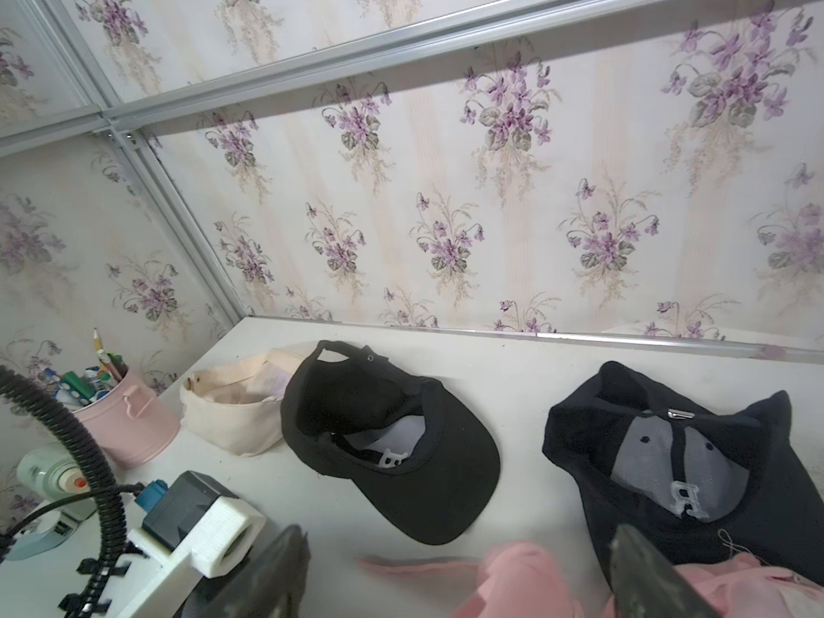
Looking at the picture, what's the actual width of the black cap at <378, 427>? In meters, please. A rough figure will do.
In reality, the black cap at <378, 427> is 0.25 meters wide.
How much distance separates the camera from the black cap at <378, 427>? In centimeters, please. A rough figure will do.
The black cap at <378, 427> is at a depth of 50 centimeters.
